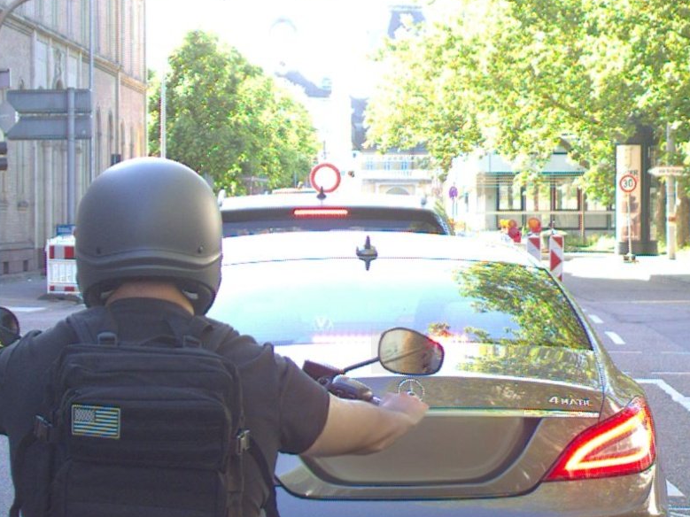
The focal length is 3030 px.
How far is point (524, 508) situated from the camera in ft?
30.0

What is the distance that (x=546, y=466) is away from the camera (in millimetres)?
9166

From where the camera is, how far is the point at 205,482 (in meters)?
4.88

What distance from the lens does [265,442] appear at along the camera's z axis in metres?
5.08

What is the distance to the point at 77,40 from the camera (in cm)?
7417

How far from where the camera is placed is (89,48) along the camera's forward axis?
249ft

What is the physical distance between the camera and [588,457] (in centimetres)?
892
